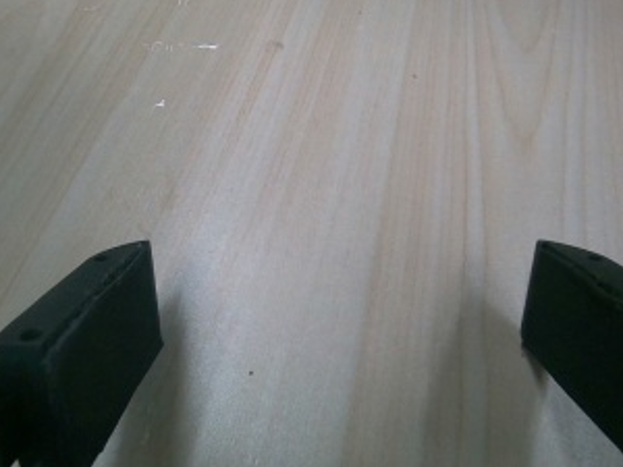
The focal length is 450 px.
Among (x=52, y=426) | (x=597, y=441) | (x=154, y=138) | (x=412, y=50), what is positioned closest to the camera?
(x=52, y=426)

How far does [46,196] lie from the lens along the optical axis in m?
0.116

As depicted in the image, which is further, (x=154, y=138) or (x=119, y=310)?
(x=154, y=138)

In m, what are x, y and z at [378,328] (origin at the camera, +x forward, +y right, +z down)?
(0.102, 0.015, 0.022)

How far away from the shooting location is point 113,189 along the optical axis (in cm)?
11.8

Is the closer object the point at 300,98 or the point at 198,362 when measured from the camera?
the point at 198,362

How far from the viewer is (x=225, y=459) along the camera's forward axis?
0.088 m

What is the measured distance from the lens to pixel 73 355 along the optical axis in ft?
0.195

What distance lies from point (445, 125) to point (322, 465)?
0.096m

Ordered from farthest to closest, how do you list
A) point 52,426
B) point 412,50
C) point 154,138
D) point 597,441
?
point 412,50, point 154,138, point 597,441, point 52,426

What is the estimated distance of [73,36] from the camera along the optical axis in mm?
147

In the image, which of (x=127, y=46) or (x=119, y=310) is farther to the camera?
(x=127, y=46)

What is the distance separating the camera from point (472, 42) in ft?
0.494

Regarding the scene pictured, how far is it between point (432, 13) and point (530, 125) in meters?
0.055

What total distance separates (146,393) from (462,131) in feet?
0.352

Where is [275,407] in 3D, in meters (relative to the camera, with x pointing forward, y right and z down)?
(0.093, -0.008, 0.036)

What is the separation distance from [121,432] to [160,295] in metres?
0.030

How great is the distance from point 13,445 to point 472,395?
83mm

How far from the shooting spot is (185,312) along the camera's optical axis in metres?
0.102

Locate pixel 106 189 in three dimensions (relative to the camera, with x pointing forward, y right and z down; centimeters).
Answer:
(11.8, -5.4, -1.2)

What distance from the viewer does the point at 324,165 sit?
124mm

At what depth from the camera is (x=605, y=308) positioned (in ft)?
0.236
